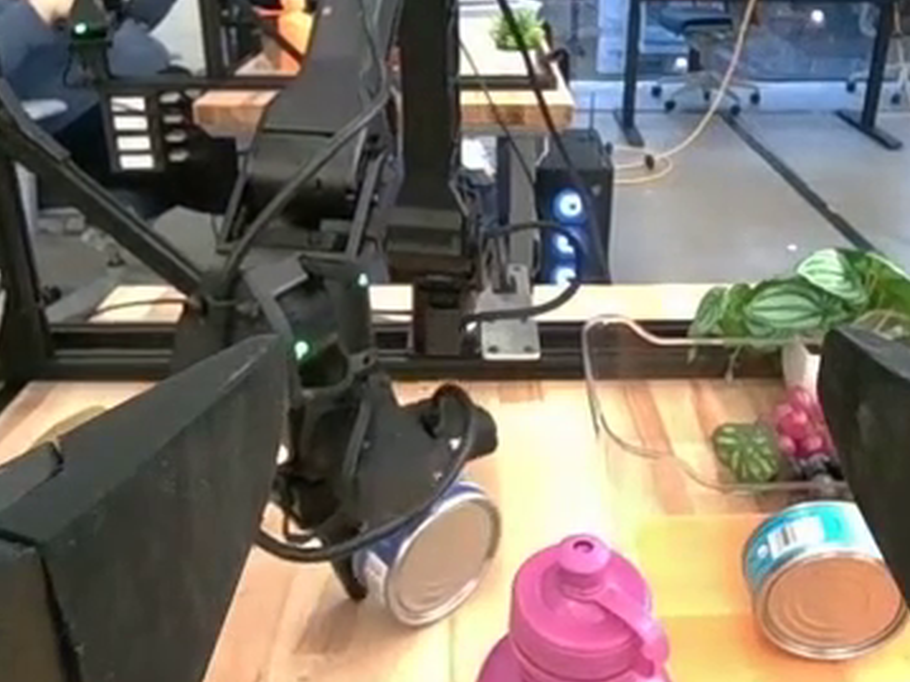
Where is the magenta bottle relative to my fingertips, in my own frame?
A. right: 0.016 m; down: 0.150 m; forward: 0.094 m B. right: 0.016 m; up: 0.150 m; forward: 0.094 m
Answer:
A
